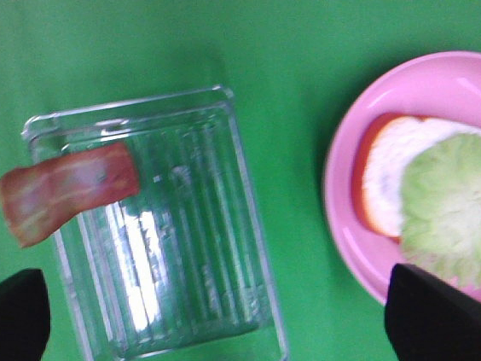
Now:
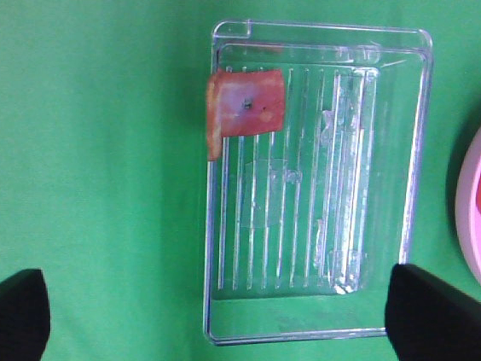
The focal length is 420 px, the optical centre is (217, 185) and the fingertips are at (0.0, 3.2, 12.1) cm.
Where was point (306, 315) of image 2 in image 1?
out of view
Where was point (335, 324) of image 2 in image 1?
out of view
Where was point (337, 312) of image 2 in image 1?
[236, 353]
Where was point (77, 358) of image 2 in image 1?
out of view
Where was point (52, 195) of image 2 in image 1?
out of view
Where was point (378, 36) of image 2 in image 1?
[179, 99]
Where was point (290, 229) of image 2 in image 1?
[177, 280]
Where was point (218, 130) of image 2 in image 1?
[33, 217]
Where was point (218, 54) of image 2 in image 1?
[32, 147]
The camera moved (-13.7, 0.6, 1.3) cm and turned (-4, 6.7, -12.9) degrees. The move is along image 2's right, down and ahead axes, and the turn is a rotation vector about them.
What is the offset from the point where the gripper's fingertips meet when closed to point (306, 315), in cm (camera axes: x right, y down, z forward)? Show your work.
Same point in image 1: out of view, so can't triangulate
Estimated depth ≈ 31.7 cm
Right of the camera = (x - centre x) * depth / focal length = (306 - 217) * 31.7 / 420 = 6.7 cm
Down from the camera = (y - centre y) * depth / focal length = (315 - 185) * 31.7 / 420 = 9.8 cm
From the fingertips = (right, down, depth) - fingertips = (6.7, 9.8, 31.7) - (0.0, 3.2, 12.1) = (6.7, 6.6, 19.6) cm
Between the fingers? no
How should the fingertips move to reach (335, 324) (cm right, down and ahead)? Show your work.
Same point in image 1: out of view, so can't triangulate
Estimated depth ≈ 29.9 cm
Right of the camera = (x - centre x) * depth / focal length = (335 - 217) * 29.9 / 420 = 8.4 cm
Down from the camera = (y - centre y) * depth / focal length = (324 - 185) * 29.9 / 420 = 9.9 cm
From the fingertips = (right, down, depth) - fingertips = (8.4, 9.9, 29.9) - (0.0, 3.2, 12.1) = (8.4, 6.7, 17.8) cm
Between the fingers? no
